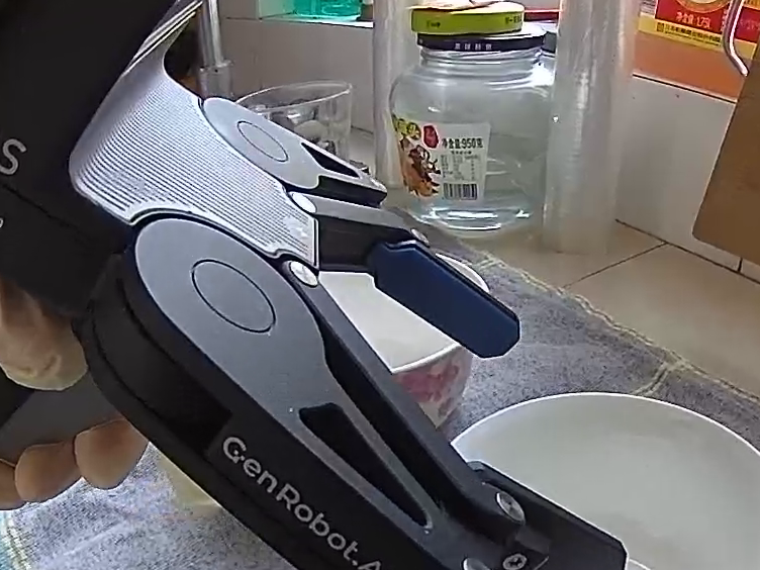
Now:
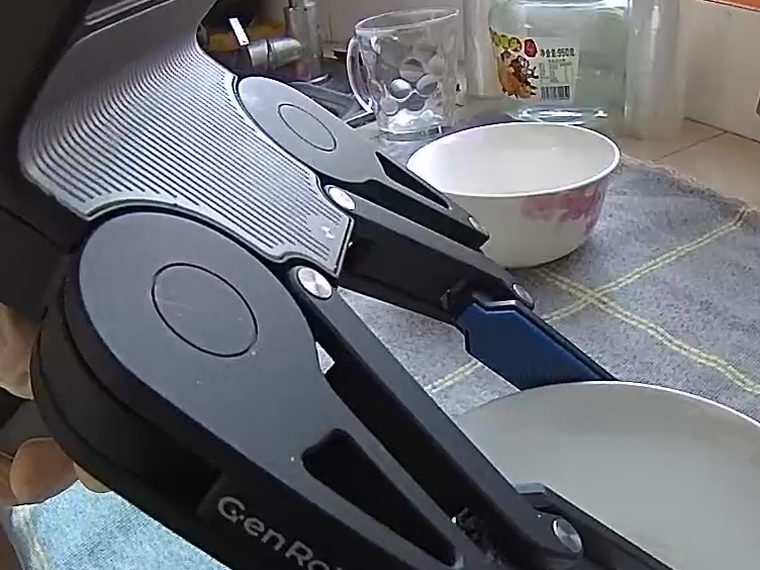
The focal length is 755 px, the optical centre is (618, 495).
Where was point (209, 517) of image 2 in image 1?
on the gripper
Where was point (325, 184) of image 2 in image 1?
moved
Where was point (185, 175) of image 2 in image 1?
moved
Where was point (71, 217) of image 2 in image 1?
on the gripper
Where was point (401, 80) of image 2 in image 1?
hidden
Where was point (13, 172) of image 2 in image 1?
on the gripper
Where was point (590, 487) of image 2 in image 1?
out of view
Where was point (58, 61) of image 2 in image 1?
on the gripper
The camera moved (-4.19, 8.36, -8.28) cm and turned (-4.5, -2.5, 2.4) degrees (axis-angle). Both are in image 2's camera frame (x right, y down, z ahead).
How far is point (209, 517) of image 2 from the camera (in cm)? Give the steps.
Same point in image 1: it moves with the camera, so can't triangulate
Estimated depth ≈ 8.4 cm
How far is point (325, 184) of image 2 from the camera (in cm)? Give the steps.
Same point in image 1: it moved, so can't triangulate
Estimated depth ≈ 14.4 cm
